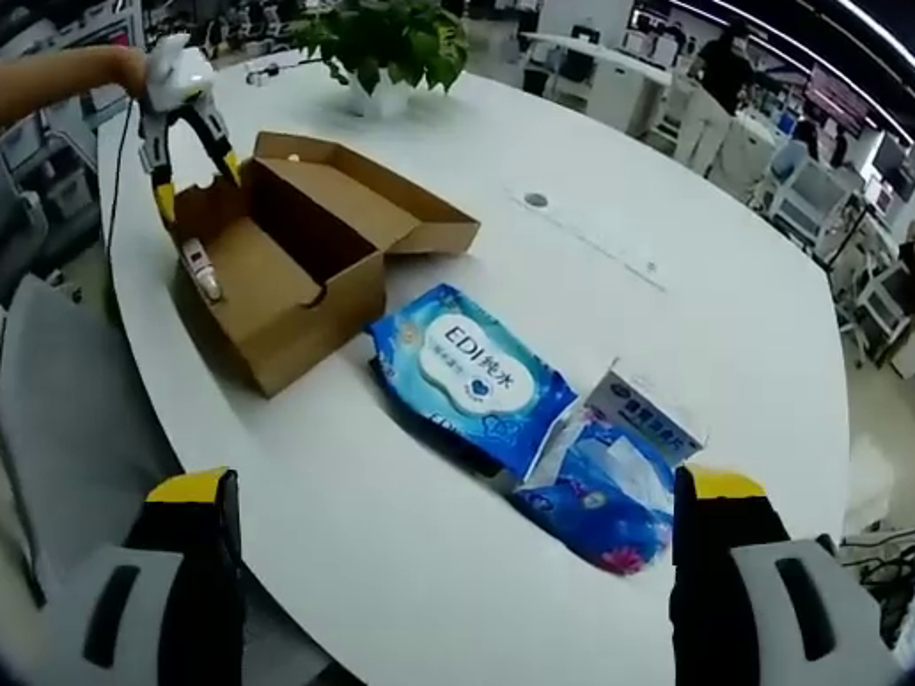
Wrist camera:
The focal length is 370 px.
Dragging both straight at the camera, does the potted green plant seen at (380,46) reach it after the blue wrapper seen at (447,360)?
yes

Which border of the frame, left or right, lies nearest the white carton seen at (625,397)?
right

